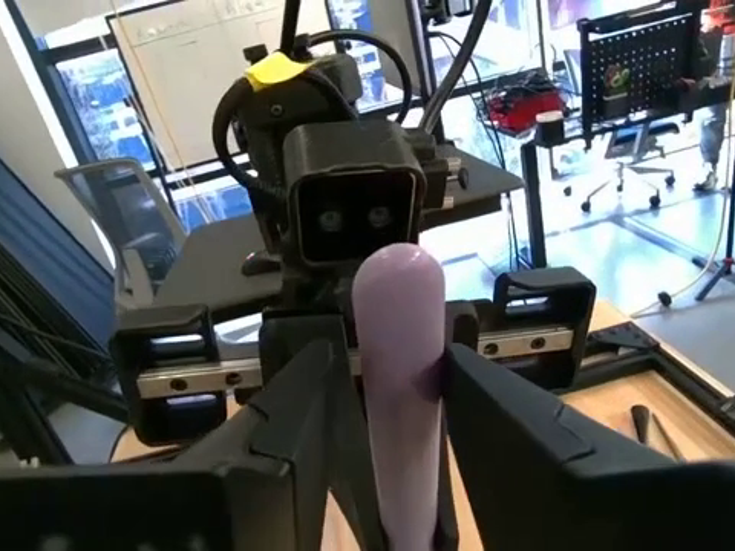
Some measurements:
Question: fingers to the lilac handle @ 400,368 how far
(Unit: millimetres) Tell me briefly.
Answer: The lilac handle @ 400,368 sits 7 millimetres from the gripper's fingertips.

